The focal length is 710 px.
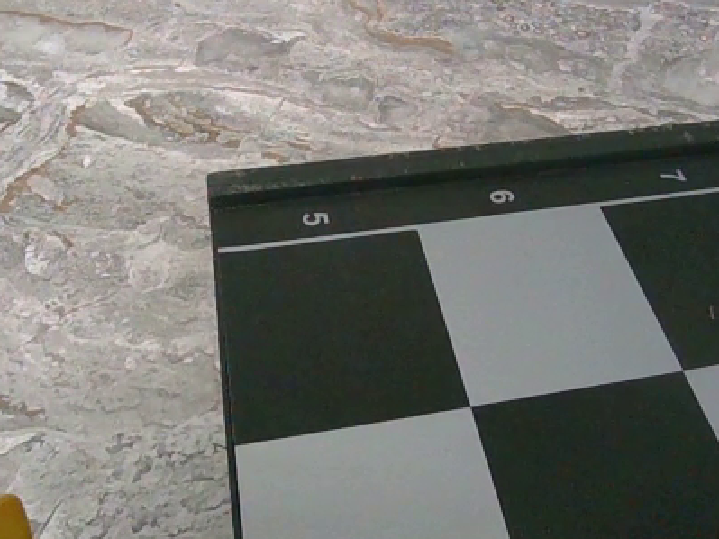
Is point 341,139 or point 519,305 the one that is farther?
point 341,139

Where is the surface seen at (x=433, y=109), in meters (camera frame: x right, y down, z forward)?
(0.024, -0.051, 0.224)

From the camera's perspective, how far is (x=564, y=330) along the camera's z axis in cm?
12.9

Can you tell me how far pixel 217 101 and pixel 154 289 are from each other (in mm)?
72

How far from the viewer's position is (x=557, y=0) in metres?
0.262

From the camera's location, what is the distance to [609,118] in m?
0.224

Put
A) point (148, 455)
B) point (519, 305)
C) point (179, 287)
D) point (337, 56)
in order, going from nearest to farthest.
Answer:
point (519, 305), point (148, 455), point (179, 287), point (337, 56)

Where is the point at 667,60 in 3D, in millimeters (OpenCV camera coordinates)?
(108, -74, 243)

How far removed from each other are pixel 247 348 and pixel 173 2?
17.6cm

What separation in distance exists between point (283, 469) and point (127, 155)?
0.422ft

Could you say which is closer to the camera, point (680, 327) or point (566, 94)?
point (680, 327)

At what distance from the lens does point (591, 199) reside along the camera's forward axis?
0.491ft

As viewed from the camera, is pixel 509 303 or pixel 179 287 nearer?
pixel 509 303

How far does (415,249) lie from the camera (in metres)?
0.140

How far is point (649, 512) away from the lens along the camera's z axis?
0.357 ft

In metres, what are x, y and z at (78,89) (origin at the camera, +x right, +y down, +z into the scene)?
(-0.090, -0.058, 0.225)

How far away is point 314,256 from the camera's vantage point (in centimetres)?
13.8

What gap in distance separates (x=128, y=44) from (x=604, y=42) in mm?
166

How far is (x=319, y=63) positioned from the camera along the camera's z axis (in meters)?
0.236

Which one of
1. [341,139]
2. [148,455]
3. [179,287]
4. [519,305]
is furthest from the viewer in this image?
[341,139]

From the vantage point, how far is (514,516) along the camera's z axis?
10.8 cm

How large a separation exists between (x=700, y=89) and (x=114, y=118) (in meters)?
0.192

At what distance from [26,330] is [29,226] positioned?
1.33 inches
